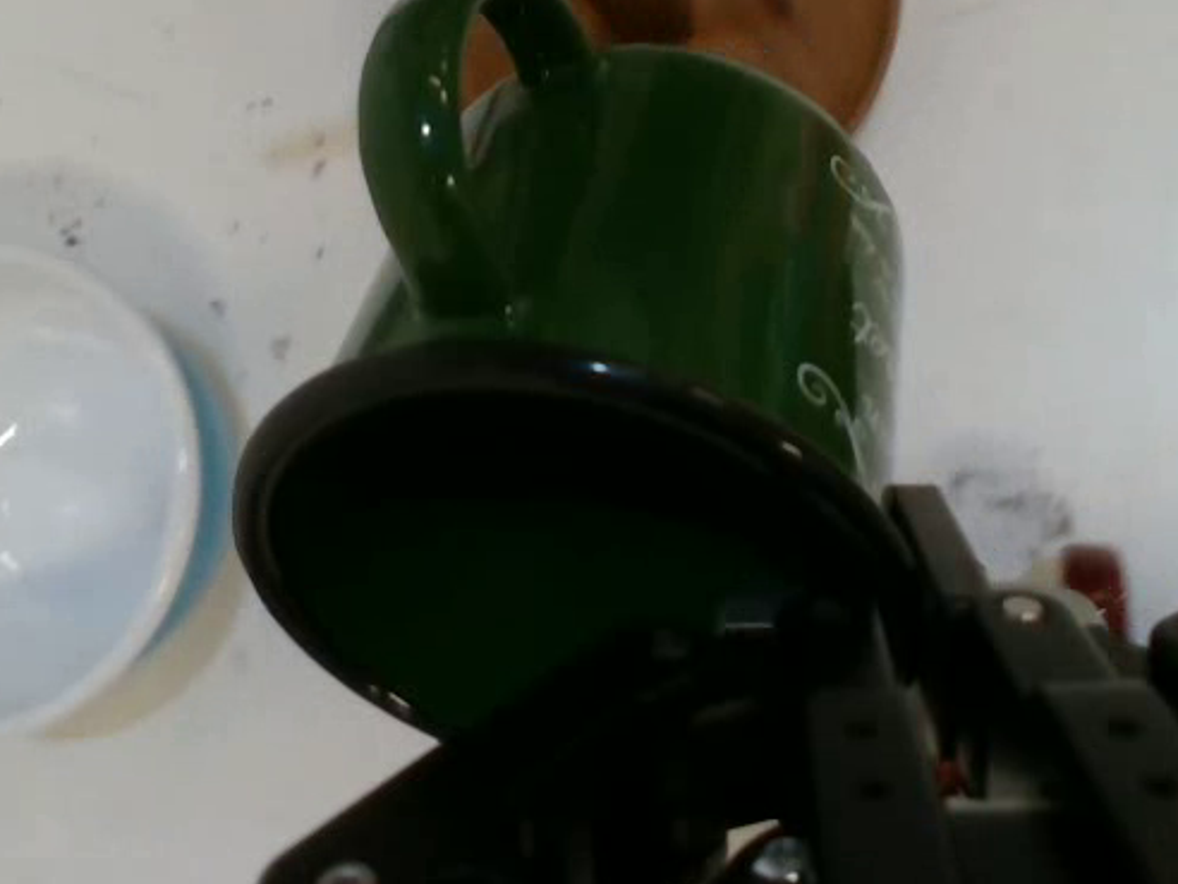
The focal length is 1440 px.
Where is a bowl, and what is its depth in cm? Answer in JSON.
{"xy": [10, 489], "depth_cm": 48.2}
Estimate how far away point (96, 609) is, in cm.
47.3
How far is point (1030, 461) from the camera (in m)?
0.410
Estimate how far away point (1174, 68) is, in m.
0.413
